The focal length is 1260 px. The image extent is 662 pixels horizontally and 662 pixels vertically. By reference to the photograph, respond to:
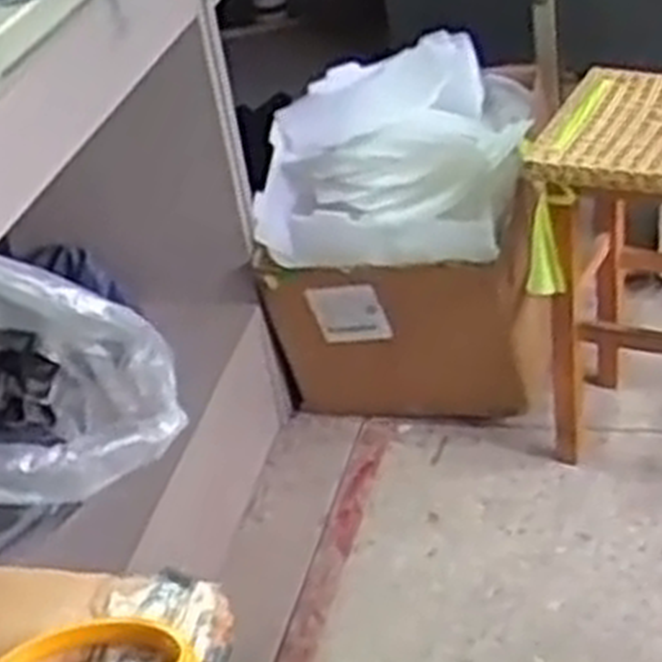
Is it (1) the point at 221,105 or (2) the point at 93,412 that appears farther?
(1) the point at 221,105

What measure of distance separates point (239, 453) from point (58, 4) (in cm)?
91.5

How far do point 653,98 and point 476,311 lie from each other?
37.2 centimetres

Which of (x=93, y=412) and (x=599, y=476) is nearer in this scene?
(x=93, y=412)

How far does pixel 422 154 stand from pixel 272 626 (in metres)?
0.672

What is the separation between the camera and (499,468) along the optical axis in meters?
1.780

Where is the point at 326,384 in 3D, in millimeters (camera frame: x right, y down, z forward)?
(-7, 81, 1901)

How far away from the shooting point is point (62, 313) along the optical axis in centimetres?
130.2

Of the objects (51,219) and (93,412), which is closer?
(93,412)

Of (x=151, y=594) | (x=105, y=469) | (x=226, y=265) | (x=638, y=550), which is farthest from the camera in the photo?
(x=226, y=265)

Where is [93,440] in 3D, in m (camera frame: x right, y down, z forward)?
(-0.231, 0.108, 1.253)

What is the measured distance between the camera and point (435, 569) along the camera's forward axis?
164.9 centimetres

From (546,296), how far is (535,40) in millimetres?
866

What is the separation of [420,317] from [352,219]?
0.546 ft

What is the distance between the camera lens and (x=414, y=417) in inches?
74.28

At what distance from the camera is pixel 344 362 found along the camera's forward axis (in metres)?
1.840

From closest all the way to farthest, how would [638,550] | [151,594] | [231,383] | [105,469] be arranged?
[151,594] → [105,469] → [638,550] → [231,383]

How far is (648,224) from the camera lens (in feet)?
6.625

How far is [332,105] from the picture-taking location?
1.956 metres

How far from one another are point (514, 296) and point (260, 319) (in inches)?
15.25

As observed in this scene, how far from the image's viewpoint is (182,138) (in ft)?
5.474

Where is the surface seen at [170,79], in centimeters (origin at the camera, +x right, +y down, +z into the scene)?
(-19.8, -31.3, 160.7)

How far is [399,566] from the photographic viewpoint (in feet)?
5.474
